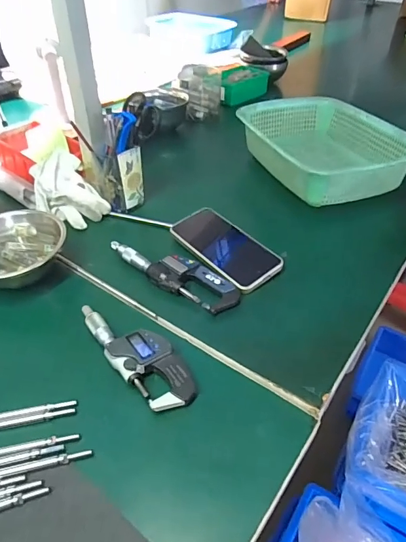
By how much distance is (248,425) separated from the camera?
0.355m

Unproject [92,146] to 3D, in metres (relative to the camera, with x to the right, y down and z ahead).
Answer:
(-0.158, -0.178, 0.576)

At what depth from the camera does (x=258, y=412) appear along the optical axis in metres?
0.363

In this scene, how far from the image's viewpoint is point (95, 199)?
604mm

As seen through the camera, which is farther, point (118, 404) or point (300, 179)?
point (300, 179)

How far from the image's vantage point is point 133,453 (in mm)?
345

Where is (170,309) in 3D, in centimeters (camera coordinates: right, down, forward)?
(-3.8, 4.6, 47.5)

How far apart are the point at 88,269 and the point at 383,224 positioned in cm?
42.5

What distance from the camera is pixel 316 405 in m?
0.377

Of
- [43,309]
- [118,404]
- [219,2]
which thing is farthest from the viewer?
[219,2]

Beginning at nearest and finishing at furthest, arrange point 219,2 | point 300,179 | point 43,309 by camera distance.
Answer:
point 43,309
point 300,179
point 219,2

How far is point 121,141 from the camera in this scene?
21.79 inches

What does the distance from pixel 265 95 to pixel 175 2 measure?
1.437 metres

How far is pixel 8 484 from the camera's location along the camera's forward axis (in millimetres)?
320

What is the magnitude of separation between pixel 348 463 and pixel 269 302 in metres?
0.466

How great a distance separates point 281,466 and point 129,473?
0.126 m

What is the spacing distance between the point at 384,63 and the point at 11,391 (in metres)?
2.038

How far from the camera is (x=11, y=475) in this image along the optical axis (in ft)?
1.071

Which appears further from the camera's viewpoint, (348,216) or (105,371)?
(348,216)

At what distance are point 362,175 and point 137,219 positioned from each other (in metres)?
0.338

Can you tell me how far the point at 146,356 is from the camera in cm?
39.0

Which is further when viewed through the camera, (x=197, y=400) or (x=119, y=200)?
(x=119, y=200)

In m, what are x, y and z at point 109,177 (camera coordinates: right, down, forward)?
(-0.133, -0.134, 0.575)
